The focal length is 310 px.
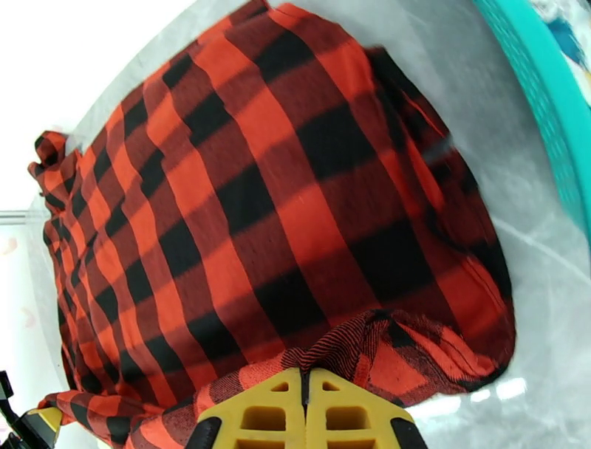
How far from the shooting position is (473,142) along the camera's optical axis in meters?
0.155

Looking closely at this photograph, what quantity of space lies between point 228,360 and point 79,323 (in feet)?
0.974

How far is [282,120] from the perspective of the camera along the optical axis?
192 millimetres

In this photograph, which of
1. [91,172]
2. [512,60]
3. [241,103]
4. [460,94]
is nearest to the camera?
[512,60]

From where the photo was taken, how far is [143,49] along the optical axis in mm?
289

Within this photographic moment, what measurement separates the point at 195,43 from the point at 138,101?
0.271 feet

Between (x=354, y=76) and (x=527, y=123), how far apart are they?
4.37 inches

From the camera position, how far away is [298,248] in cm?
19.0

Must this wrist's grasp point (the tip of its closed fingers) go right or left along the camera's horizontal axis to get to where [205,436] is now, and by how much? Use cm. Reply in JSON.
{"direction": "left", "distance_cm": 2.3}

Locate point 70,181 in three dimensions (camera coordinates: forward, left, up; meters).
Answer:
(0.340, 0.330, 0.063)

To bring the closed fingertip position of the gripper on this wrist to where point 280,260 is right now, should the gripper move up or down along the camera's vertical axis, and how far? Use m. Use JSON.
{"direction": "up", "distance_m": 0.028}

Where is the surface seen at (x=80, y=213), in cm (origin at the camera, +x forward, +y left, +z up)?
(32.0, 28.6, 1.7)

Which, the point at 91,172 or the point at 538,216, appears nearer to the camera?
the point at 538,216

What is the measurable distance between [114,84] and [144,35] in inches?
3.24

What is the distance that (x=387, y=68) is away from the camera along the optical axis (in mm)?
168

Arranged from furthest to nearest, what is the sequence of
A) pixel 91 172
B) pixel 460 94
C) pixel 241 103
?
1. pixel 91 172
2. pixel 241 103
3. pixel 460 94

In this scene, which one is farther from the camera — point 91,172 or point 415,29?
point 91,172

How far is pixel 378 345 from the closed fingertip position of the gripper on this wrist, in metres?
0.080

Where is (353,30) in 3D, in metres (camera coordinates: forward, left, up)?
(0.183, -0.035, 0.136)

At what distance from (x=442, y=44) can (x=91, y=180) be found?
37.6cm

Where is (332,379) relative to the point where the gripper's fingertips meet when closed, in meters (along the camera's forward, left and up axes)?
(-0.011, -0.006, 0.006)

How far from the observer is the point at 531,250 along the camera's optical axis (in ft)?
0.463

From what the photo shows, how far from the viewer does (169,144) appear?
23.9cm

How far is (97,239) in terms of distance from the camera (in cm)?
30.0

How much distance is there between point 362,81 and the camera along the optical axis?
16.8 cm

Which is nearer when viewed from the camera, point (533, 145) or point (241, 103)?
point (533, 145)

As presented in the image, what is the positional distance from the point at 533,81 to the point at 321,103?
125mm
